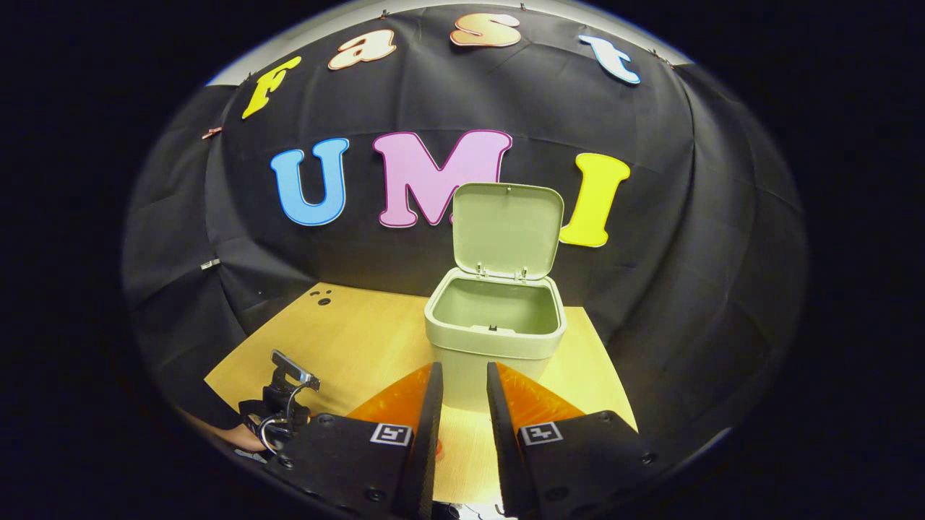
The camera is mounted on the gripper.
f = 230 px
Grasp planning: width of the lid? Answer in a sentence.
It's about 18.7 cm across.
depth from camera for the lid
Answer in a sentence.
It's 37.7 cm away.
